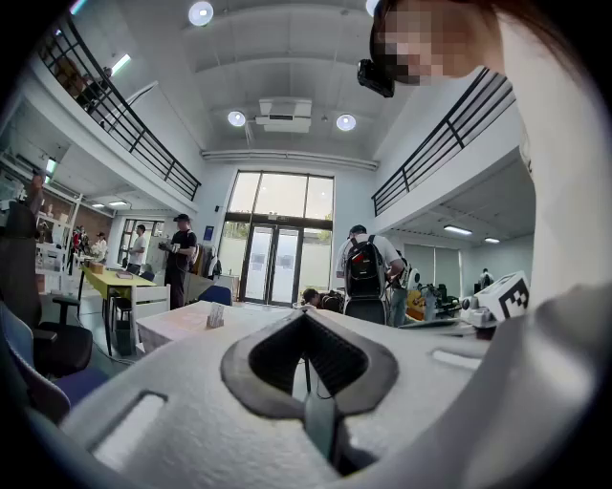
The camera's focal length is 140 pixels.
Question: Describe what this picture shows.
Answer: A wide fisheye view from a gripper shows a bright, high-ceilinged room with people, tables and chairs, and tall glass doors at the far end.

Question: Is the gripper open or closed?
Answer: The gripper's tips look closed or nearly closed.

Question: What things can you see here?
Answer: I can see people, tables, chairs, a black backpack, glass doors, balcony railings, ceiling lights and a white device with a black-and-white marker.

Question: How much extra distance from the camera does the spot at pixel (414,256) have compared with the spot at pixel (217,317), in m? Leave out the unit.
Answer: 3.7

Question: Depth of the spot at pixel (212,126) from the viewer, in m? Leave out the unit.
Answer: 4.0

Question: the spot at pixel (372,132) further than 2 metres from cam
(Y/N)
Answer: Y

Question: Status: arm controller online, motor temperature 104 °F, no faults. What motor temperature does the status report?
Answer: 104 °F

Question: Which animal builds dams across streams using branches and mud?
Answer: The beaver

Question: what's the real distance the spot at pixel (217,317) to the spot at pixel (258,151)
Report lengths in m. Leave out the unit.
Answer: 5.0

